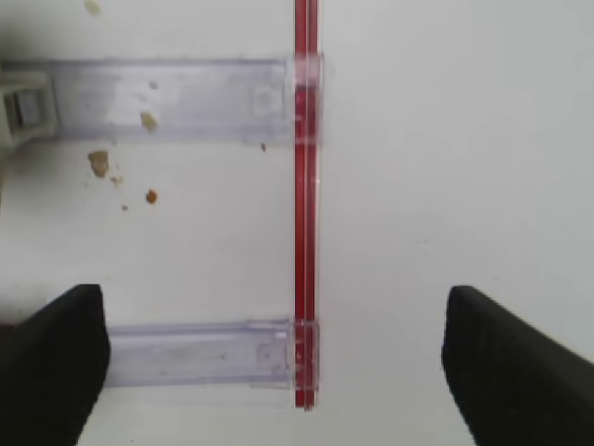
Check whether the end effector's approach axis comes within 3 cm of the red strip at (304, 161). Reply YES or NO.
YES

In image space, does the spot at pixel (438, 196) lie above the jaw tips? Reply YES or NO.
YES

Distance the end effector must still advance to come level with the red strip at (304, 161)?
0.120 m

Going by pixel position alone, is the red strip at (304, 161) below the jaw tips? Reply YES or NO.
NO

